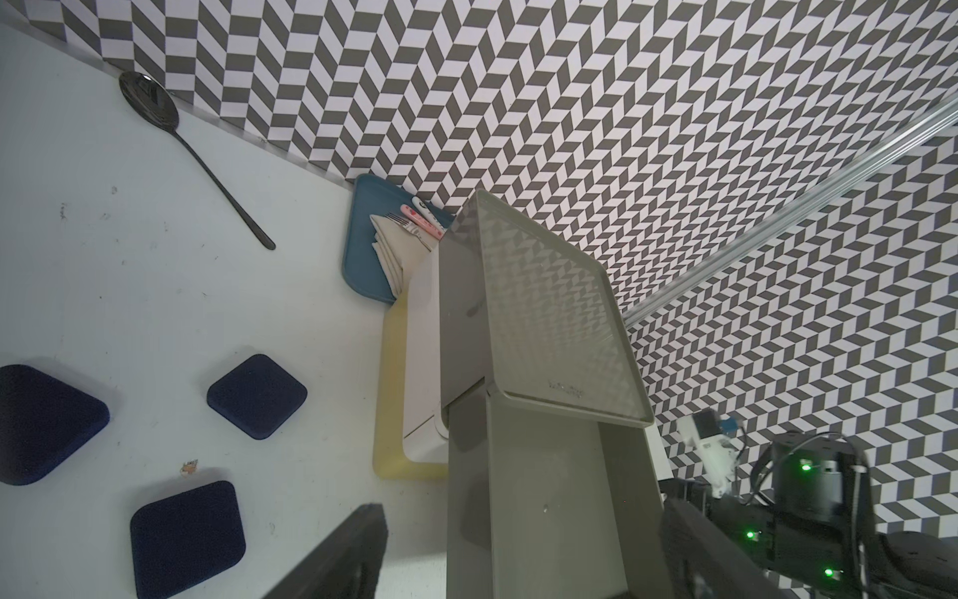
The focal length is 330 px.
### If the gripper and the white tier near 421,362 were listed in the camera's left-to-right order, would the white tier near 421,362 come last?
no

### Suppose the white tier near 421,362 was the goal and the gripper had been traveling to the left as the camera sees it. Has it overshot or stopped short?
stopped short

